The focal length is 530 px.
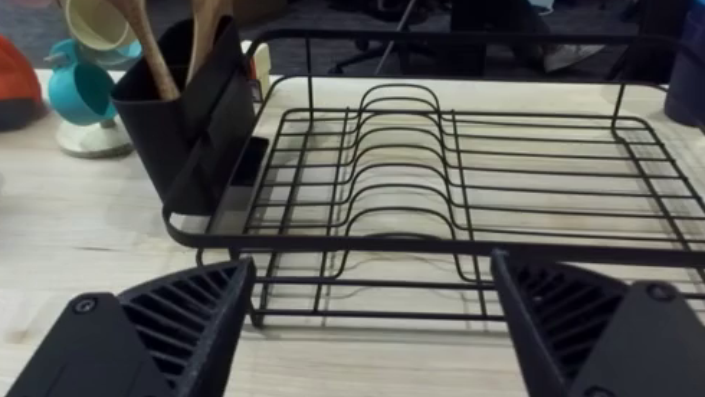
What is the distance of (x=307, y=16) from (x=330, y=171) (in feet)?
9.698

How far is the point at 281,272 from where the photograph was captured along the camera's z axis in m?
0.389

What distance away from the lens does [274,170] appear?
0.495 meters

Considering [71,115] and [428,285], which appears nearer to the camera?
[428,285]

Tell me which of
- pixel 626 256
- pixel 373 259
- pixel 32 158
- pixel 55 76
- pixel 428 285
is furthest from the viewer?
pixel 32 158

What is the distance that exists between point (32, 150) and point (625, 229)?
55.6 cm

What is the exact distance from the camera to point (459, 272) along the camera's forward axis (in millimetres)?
384

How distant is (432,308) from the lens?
36.1 centimetres

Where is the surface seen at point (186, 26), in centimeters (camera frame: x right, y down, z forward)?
(-13.7, -14.2, 44.3)

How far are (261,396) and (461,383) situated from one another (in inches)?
4.77

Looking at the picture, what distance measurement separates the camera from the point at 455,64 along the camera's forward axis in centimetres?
235.4

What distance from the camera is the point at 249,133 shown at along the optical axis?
0.472 metres

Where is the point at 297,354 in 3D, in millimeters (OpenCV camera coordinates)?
(-35, 100, 336)

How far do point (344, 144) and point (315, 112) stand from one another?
0.072 m

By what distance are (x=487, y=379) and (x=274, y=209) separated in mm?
224

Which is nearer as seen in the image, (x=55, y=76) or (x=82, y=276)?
(x=82, y=276)

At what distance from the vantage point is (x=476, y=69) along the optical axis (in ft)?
7.495

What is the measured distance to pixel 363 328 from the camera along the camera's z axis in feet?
1.147

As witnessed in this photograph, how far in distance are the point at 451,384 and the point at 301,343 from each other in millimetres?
99

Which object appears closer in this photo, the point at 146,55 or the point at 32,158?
the point at 146,55

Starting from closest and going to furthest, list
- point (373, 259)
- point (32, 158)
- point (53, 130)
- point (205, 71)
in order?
1. point (205, 71)
2. point (373, 259)
3. point (32, 158)
4. point (53, 130)

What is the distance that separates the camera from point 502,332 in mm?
345

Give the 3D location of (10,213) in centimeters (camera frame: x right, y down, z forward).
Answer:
(-29.1, 1.3, 45.6)
